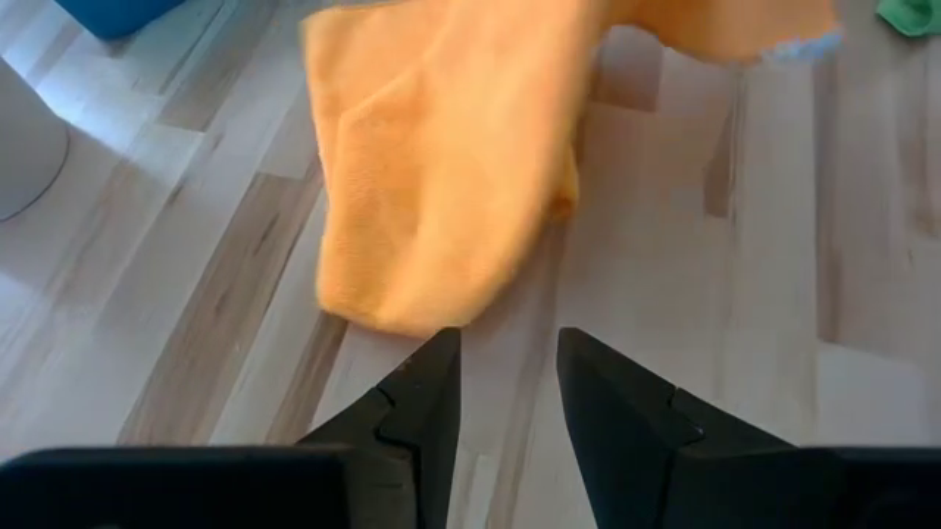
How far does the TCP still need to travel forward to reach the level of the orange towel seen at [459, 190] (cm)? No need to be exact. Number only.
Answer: 14
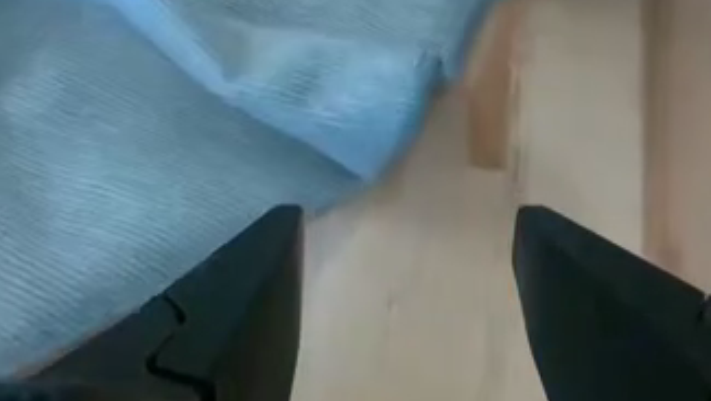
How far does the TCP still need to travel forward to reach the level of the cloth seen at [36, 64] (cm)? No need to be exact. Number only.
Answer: 10
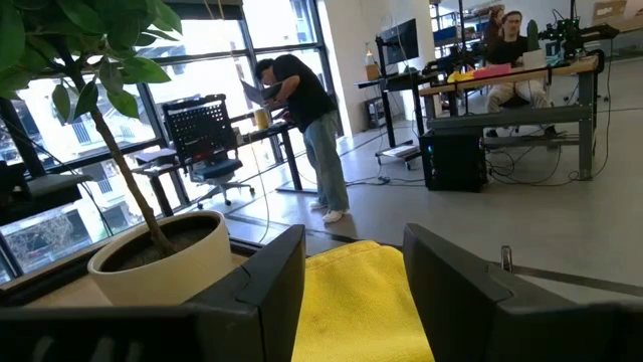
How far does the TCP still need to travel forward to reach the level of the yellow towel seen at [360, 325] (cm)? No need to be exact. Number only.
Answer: 9
